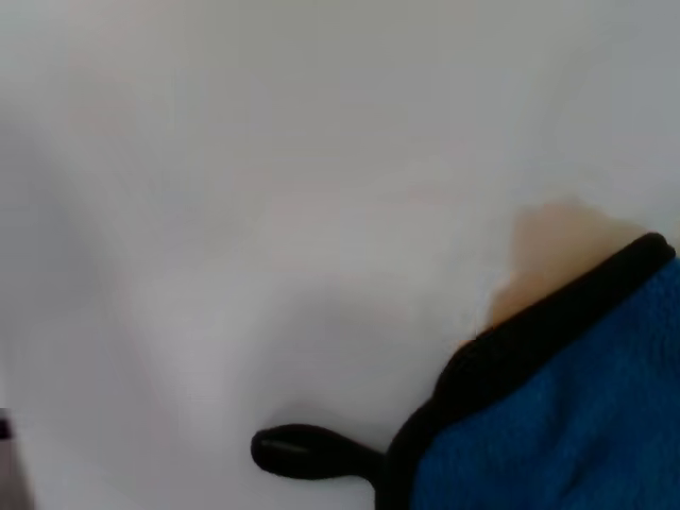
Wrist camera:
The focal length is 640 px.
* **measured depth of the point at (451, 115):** 10.4 in
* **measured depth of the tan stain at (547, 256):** 10.1 in
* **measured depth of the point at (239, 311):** 11.0 in
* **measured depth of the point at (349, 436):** 10.6 in
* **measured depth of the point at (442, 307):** 10.4 in
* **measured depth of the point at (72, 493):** 11.5 in
